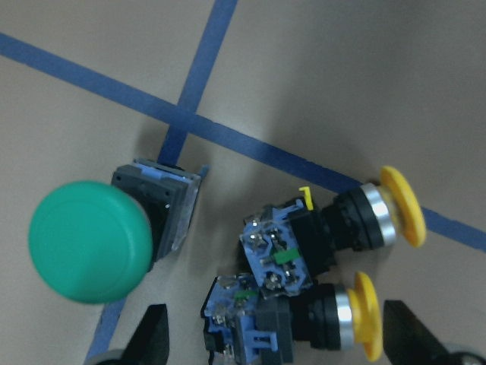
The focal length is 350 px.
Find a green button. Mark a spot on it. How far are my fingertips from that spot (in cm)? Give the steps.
Where the fingertips would meet: pixel (272, 310), depth ~ 16.0 cm
Green button: pixel (89, 235), depth ~ 10.3 cm
Forward = object depth - fingertip depth = 10.3 - 16.0 = -5.7 cm
Right of the fingertips ~ -5.8 cm
Down from the fingertips ~ -4.2 cm
Straight-line distance = sqrt(forward**2 + right**2 + down**2) = sqrt((-5.7)**2 + (-5.8)**2 + (-4.2)**2) = 9.2 cm
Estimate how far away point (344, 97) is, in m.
0.174
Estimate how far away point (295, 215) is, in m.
0.156
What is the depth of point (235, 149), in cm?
17.9
